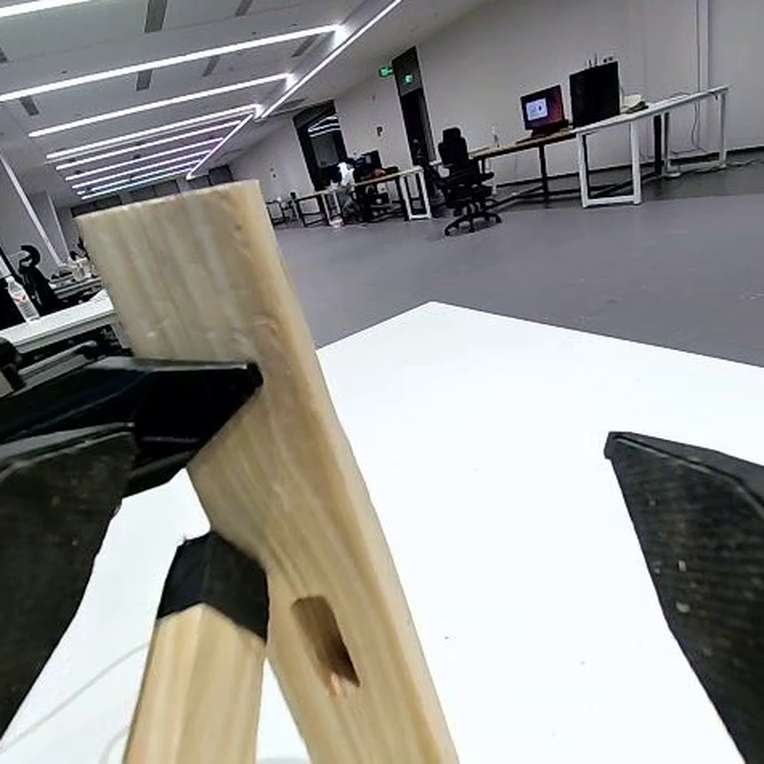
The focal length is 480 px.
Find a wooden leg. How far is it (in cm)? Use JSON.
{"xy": [191, 267], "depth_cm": 10.0}
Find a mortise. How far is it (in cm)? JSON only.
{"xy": [312, 612], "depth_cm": 12.5}
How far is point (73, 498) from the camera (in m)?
0.078
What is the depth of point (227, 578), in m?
0.111
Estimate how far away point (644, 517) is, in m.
0.085
